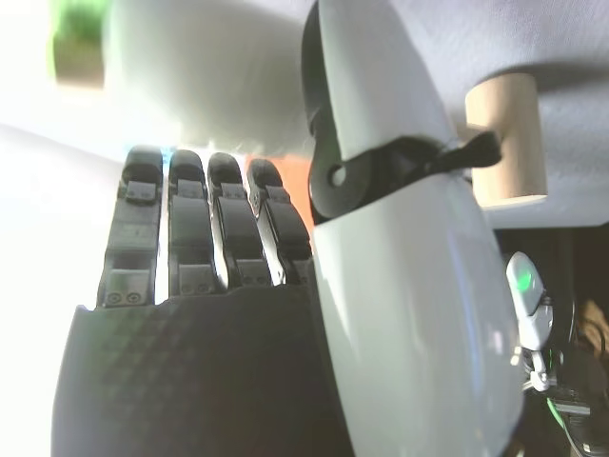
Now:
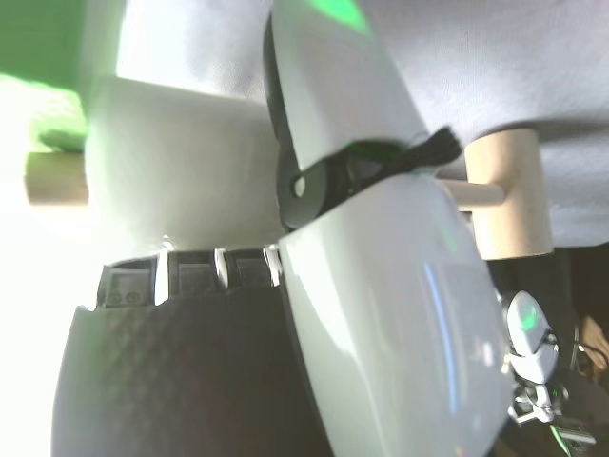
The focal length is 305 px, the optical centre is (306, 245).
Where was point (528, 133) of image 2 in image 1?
[526, 80]
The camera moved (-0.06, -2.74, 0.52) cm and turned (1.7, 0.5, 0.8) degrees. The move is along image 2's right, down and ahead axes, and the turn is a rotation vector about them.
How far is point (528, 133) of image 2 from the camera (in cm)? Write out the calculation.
Match in image 1: (526, 80)
Lens distortion: too large to triangulate
Depth ≈ 15.2 cm
